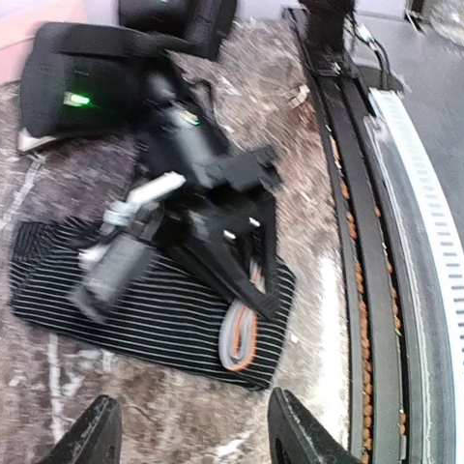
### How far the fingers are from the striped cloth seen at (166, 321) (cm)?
Right now, the striped cloth seen at (166, 321) is 14.0 cm from the gripper tips.

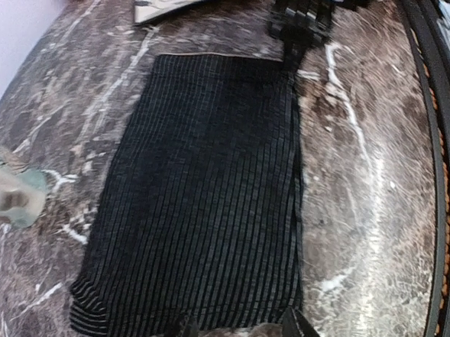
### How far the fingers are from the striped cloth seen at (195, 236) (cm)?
Right now, the striped cloth seen at (195, 236) is 10.5 cm from the gripper tips.

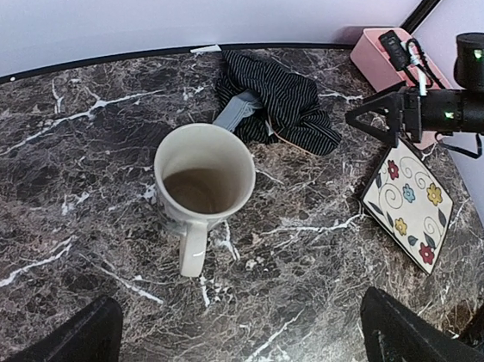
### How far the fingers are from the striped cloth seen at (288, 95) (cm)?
Right now, the striped cloth seen at (288, 95) is 41.5 cm from the gripper tips.

